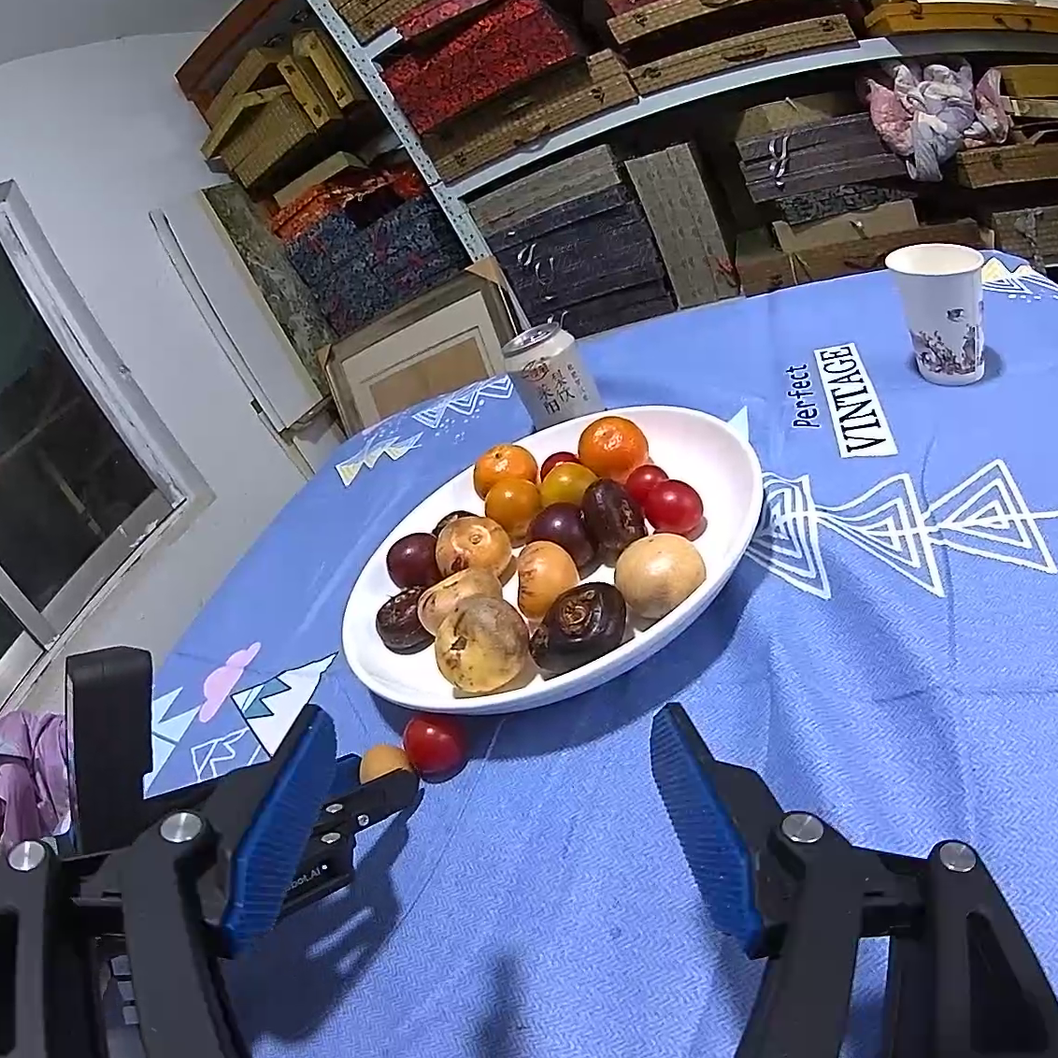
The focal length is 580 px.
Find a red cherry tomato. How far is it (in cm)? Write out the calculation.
Pixel: (670, 507)
Edge pixels: (643, 502), (703, 512)
Size in the image = √((703 − 643)² + (512 − 502)²) = 61 px
Real size ≈ 3.3 cm
Depth = focal length × real size ÷ size in the image = 580 × 3.3 ÷ 61 = 31.4 cm
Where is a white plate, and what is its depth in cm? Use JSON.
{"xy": [696, 449], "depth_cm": 33.8}
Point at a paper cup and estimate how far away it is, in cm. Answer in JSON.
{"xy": [940, 288], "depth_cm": 24.2}
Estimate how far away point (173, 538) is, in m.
1.36
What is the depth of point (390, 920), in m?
0.21
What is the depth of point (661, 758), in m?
0.11
